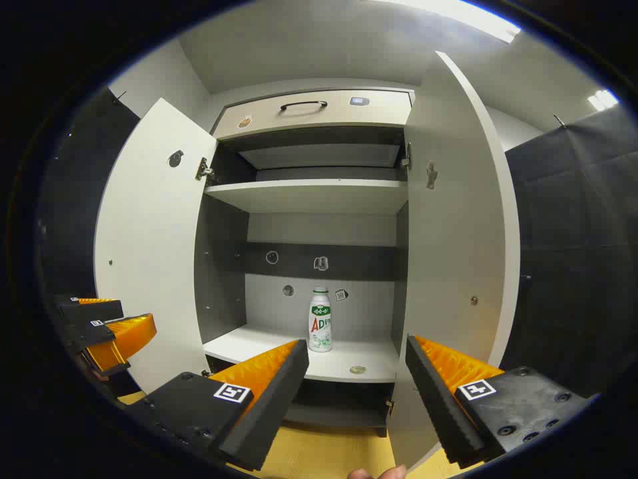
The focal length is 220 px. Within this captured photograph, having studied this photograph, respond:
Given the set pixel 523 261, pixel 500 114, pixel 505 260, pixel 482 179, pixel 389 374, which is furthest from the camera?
pixel 500 114

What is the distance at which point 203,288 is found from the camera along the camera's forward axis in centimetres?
47.6

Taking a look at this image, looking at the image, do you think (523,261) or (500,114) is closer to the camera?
(523,261)

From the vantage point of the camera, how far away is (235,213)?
627 mm

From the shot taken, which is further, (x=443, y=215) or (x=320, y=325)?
(x=320, y=325)

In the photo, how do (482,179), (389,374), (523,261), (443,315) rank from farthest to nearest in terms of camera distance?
(523,261) → (389,374) → (443,315) → (482,179)

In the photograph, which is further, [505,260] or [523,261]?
[523,261]

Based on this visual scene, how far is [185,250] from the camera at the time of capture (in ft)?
1.35

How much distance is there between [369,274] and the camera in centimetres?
63.7

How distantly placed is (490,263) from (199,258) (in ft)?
1.80

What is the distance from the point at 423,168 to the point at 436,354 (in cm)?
28.3

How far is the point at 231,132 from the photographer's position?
452mm

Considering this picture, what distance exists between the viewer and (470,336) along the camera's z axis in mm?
122

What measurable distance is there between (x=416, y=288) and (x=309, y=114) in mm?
472

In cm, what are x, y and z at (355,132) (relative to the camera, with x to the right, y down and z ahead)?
(7.5, -28.1, 43.1)

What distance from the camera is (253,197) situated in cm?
52.2

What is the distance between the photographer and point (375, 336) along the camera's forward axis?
0.61 m

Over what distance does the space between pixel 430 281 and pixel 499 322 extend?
0.489ft

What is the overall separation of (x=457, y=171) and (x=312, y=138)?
406 mm

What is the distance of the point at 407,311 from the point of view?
0.34 m

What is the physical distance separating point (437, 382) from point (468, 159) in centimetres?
19.3

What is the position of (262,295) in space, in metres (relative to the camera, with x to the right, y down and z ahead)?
(-0.200, 0.212, 0.692)

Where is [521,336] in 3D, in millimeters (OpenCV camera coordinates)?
(841, 482, 499)
